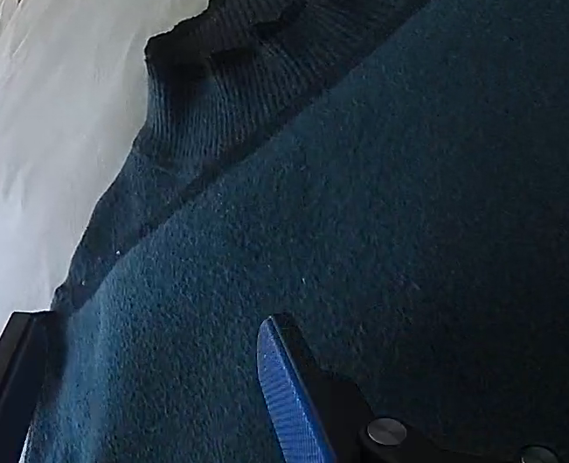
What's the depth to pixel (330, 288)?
Roughly 0.166 m.
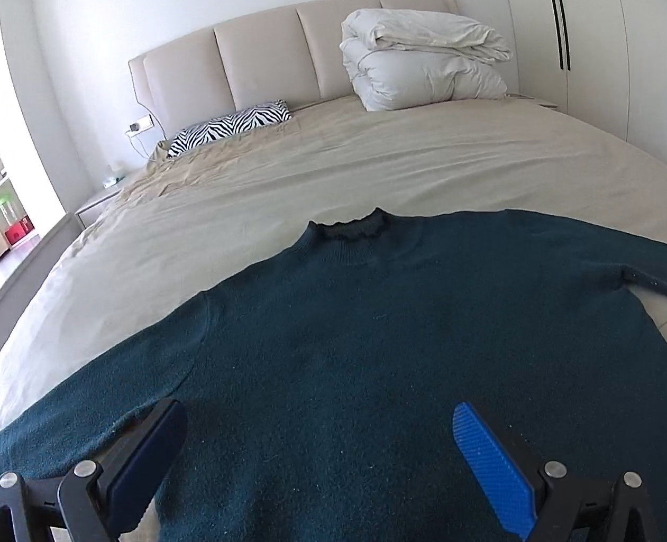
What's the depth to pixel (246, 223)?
Roughly 0.519 m.
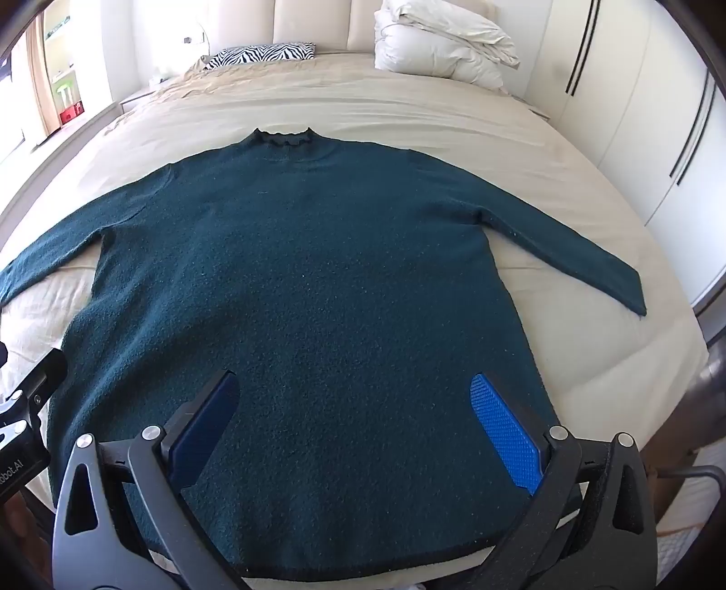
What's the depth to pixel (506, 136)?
Roughly 0.543 m.
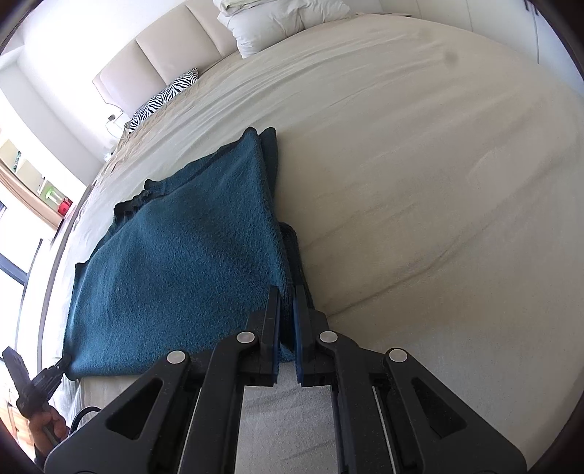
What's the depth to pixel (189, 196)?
Roughly 0.234 m.
